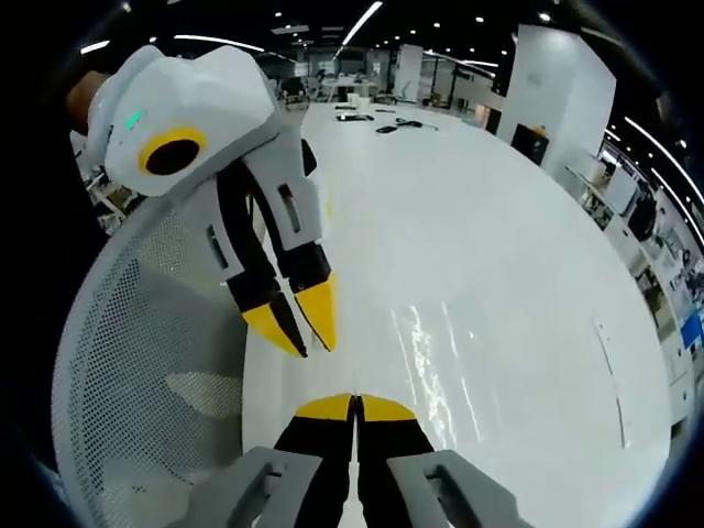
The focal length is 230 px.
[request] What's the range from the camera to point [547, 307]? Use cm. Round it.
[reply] 28 cm.
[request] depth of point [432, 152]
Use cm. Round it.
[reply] 62 cm.
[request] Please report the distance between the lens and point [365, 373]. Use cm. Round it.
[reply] 22 cm.
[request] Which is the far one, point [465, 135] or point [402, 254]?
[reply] Point [465, 135].
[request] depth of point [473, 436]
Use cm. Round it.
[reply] 18 cm.
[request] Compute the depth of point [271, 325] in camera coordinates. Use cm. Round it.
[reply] 14 cm.
